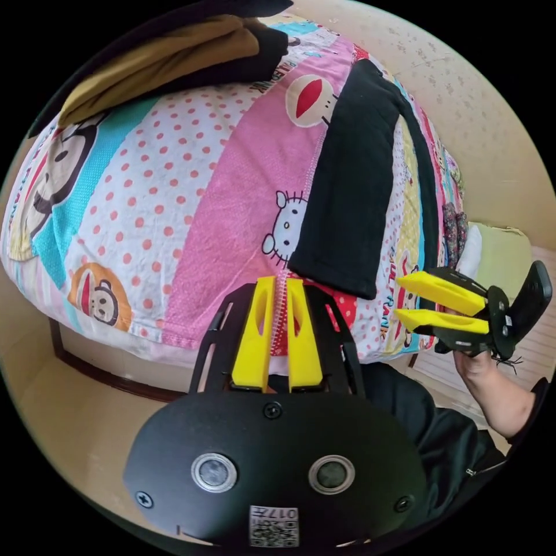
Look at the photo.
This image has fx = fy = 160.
Answer this for the image: the patchwork cartoon sheet at (191, 191) closer to the camera than pixel (142, 224)?
Answer: No.
